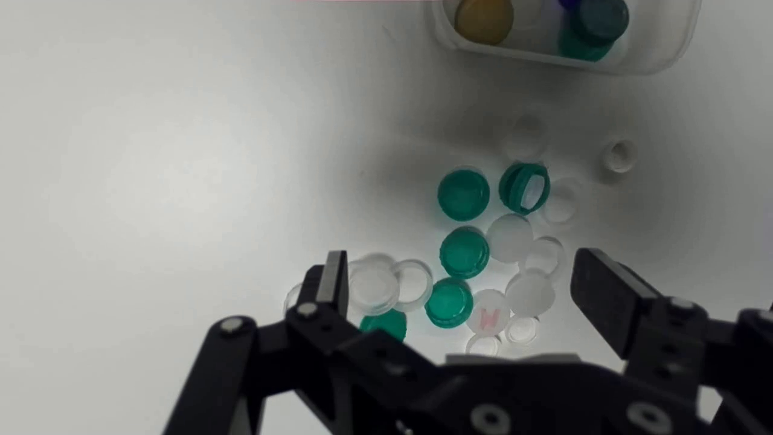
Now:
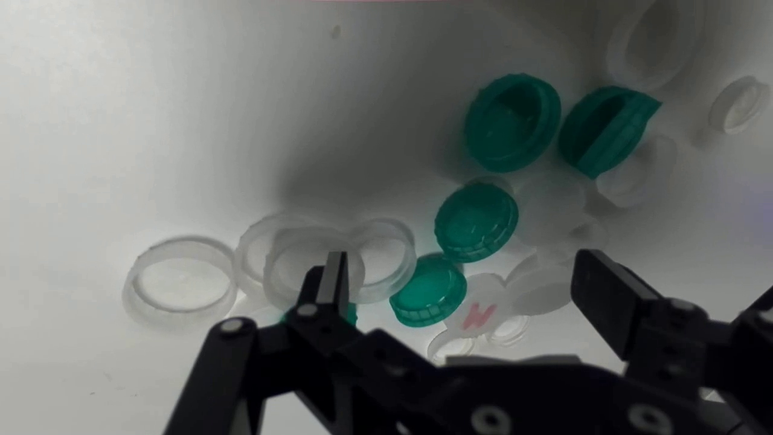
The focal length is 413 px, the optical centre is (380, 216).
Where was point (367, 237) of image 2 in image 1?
[401, 271]
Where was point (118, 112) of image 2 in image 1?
[278, 225]
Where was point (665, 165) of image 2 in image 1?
[586, 199]
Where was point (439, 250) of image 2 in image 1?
[448, 275]
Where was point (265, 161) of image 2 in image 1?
[341, 236]
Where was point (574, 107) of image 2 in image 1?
[501, 178]
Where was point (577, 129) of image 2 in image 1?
[503, 189]
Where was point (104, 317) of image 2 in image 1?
hidden
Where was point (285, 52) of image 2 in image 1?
[342, 186]
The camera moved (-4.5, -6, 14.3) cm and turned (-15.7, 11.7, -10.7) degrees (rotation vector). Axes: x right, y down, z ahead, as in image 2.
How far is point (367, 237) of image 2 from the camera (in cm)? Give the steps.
In image 1: (401, 271)
Lens distortion: small
Without the rotation = (401, 271) rotated by (15.7, -11.7, 10.7) degrees = (316, 152)
Shift in y = 152 - 237 = -85 px
Pixels from centre = 152 - 216 = -64 px
Depth = (focal length * move down - pixels from centre * move ahead) / shift = (413 * (-6) - (-64) * 14.3) / (-85) = (-2478 - (-915.2)) / (-85) = -1562.8 / (-85) = 18.4 cm
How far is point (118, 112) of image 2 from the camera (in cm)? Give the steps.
In image 1: (278, 225)
Lens distortion: small
Without the rotation = (278, 225) rotated by (15.7, -11.7, 10.7) degrees = (187, 76)
Shift in x = 187 - 118 = 69 px
Pixels from centre = 187 - 380 = -193 px
Depth = (focal length * move right - pixels from centre * move ahead) / shift = (413 * (-4.5) - (-193) * 14.3) / 69 = (-1858.5 - (-2759.9)) / 69 = 901.4 / 69 = 13.1 cm
